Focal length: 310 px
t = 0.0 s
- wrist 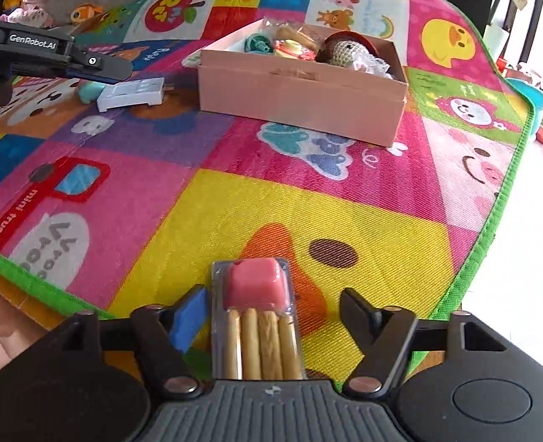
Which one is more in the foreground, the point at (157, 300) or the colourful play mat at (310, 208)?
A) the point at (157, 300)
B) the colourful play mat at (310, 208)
A
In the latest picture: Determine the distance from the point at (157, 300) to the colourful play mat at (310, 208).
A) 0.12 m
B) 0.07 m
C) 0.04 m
A
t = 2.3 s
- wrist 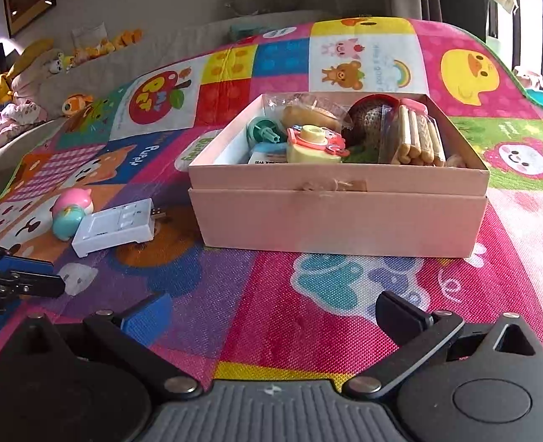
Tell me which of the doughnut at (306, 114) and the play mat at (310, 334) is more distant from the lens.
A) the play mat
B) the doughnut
B
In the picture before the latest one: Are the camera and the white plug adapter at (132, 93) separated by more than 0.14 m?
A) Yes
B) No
A
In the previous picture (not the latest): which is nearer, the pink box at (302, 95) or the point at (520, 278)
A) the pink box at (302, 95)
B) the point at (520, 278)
B
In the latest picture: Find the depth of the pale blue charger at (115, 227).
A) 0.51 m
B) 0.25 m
B
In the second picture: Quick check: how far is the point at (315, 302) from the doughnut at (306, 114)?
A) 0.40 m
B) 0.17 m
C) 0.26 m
B
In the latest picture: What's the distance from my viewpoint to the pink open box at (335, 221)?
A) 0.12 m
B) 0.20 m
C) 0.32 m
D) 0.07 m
B
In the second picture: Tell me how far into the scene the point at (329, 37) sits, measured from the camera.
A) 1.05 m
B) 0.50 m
B
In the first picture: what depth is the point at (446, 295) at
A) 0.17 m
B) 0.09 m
A
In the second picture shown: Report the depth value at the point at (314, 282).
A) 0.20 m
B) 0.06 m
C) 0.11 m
A
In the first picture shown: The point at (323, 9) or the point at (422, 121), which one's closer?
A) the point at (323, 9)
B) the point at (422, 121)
B
